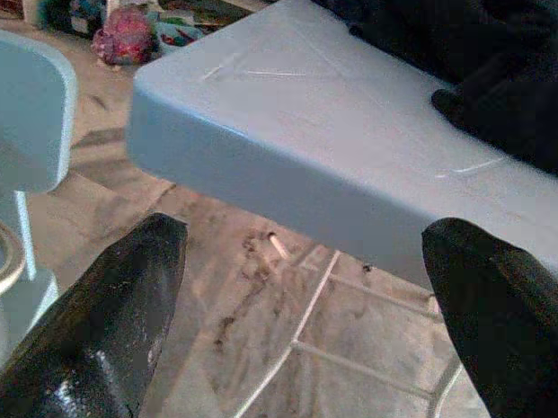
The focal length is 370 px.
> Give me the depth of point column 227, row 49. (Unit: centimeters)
23.7 centimeters
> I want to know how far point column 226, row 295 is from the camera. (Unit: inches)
38.8 inches
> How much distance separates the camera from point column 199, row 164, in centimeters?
18.2 centimeters
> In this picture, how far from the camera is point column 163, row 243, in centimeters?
8.2 centimeters
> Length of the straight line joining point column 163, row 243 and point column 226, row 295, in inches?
37.0 inches
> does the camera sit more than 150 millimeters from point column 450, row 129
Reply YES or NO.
YES
